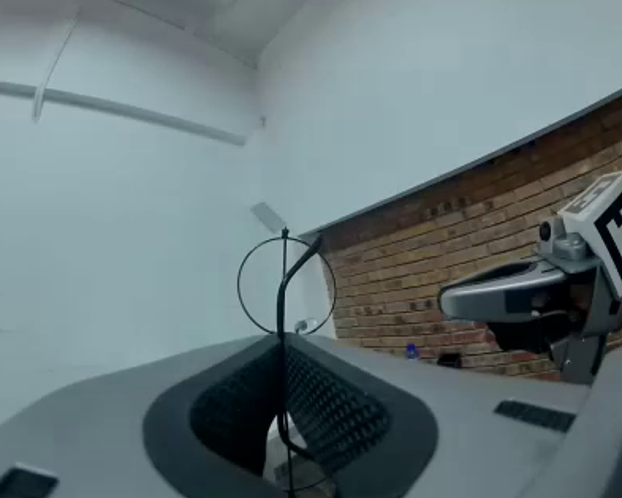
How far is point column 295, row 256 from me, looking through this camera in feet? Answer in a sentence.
The distance between the lens and point column 295, row 256 is 5.1 ft.
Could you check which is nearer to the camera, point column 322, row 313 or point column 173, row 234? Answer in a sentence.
In the depth comparison of point column 322, row 313 and point column 173, row 234, the closer one is point column 173, row 234.
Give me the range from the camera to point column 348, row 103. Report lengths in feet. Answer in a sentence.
Point column 348, row 103 has a depth from the camera of 4.3 ft.
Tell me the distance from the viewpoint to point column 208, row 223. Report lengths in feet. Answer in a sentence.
Point column 208, row 223 appears at a camera distance of 4.3 ft.
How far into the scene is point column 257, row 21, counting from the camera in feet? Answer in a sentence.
The range from the camera to point column 257, row 21 is 5.3 ft.
